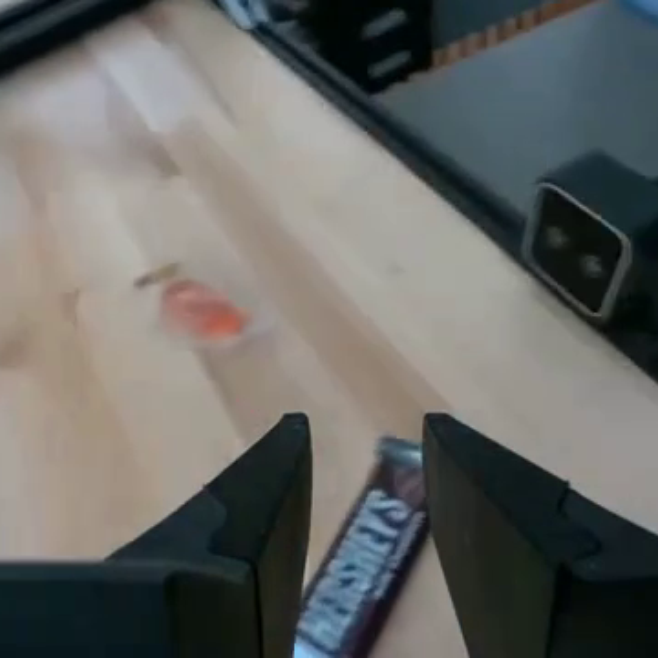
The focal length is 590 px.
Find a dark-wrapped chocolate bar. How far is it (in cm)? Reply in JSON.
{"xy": [351, 593], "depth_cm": 18.9}
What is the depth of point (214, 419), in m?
0.25
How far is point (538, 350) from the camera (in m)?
0.23
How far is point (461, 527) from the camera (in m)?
0.08
